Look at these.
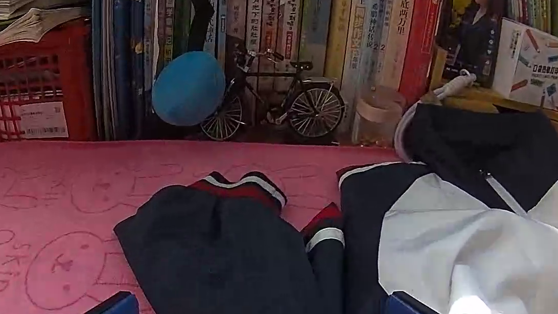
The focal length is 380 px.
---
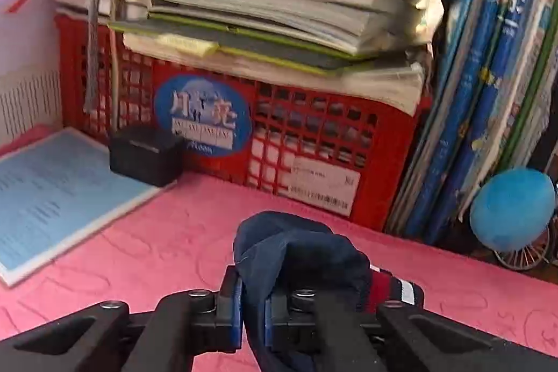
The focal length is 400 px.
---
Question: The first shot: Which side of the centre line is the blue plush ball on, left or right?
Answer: Left.

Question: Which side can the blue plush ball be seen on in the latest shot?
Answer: Right.

